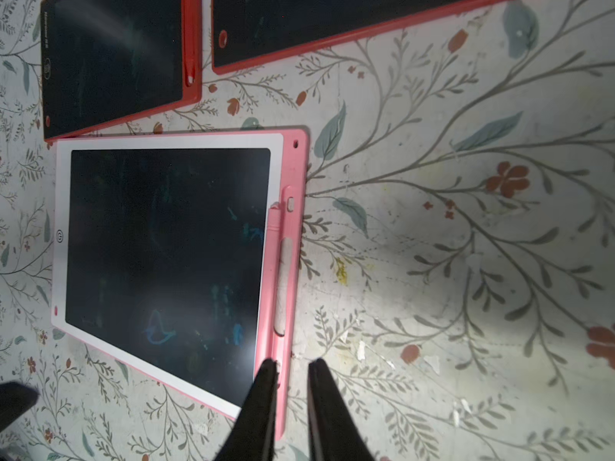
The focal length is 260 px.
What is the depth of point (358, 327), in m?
0.149
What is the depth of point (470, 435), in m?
0.127
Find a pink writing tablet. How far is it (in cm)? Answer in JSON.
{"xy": [62, 224], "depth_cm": 26.7}
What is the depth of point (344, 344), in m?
0.152
